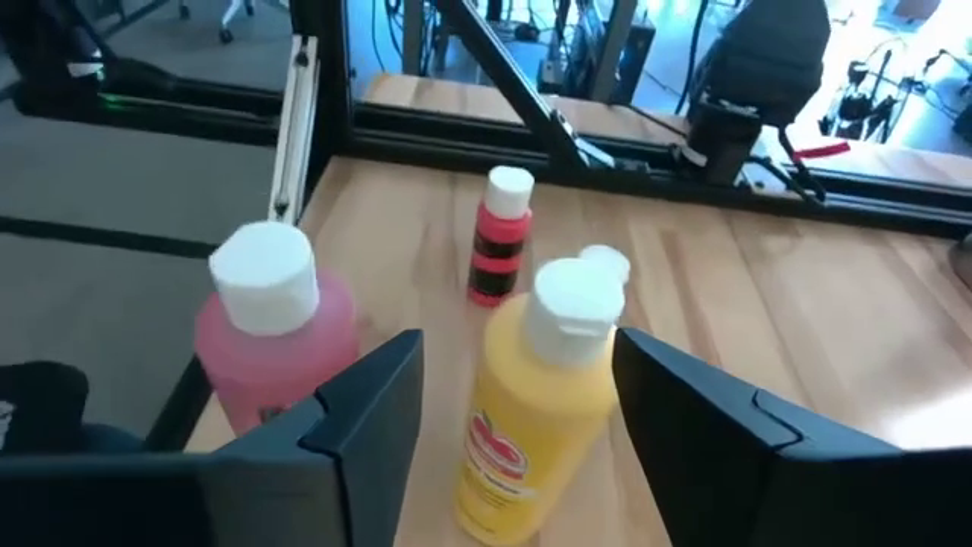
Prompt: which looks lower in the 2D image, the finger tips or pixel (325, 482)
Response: Pixel (325, 482).

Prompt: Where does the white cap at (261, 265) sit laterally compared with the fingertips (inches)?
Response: Left by 3 in.

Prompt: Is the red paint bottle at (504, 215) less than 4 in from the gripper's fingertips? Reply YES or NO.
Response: NO.

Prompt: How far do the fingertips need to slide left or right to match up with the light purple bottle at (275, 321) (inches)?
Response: Left by 3 in.

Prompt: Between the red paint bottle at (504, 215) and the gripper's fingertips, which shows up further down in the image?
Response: The gripper's fingertips.

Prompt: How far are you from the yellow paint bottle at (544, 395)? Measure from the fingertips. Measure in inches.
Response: 2 in.

